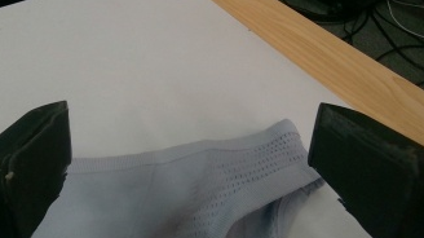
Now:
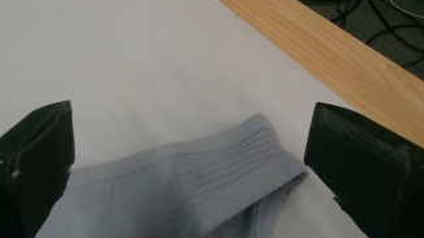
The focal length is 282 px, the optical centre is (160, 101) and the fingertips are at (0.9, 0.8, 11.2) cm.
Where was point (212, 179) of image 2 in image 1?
[242, 173]
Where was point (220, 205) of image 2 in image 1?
[247, 198]
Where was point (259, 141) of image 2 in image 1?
[286, 144]
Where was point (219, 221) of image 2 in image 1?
[249, 210]
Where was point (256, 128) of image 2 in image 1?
[284, 132]
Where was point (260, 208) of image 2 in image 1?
[280, 206]
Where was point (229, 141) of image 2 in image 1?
[258, 142]
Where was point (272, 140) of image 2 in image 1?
[297, 143]
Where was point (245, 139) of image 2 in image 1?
[273, 141]
